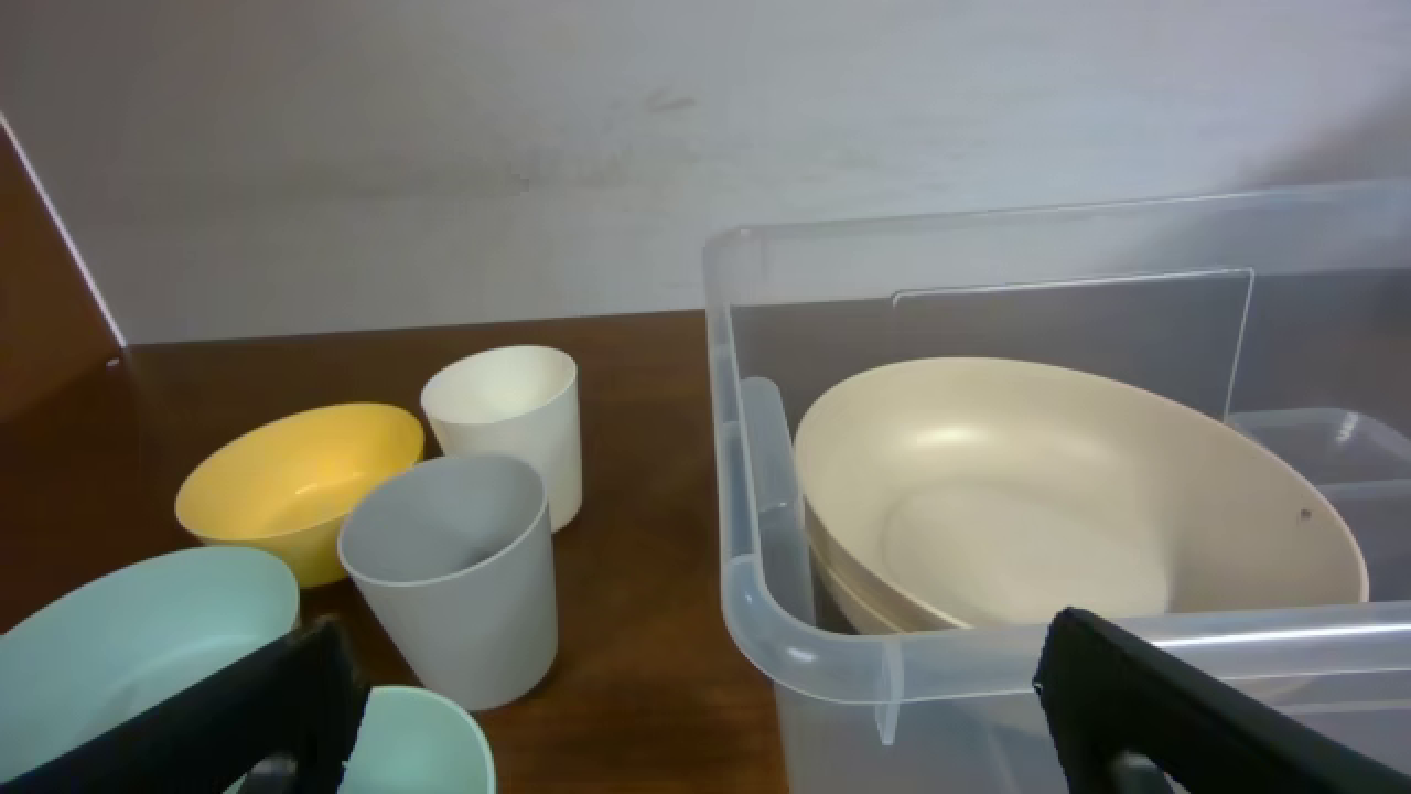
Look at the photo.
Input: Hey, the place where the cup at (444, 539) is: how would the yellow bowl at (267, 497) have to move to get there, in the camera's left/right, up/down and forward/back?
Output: 13.6cm right; 0.4cm down; 9.8cm back
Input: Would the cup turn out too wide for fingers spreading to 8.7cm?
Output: no
